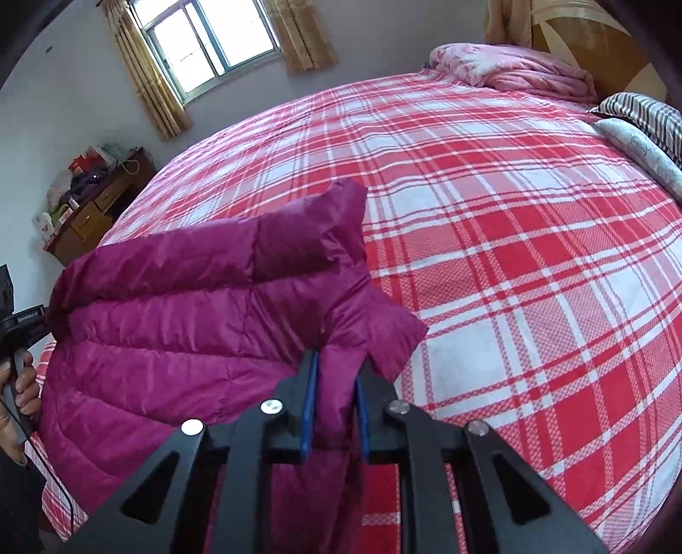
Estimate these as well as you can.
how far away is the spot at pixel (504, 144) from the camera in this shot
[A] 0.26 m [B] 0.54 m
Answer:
A
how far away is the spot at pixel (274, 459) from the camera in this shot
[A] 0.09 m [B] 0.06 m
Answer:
B
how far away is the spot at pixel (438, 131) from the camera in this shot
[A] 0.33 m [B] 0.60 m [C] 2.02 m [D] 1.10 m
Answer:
A
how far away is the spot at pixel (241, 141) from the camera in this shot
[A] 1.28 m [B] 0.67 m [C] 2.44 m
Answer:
B
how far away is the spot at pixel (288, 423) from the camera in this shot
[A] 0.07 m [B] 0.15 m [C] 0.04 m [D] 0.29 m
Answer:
A
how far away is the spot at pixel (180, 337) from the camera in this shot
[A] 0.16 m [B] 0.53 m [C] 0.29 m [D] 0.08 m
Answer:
A
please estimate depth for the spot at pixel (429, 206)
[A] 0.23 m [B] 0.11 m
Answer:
A
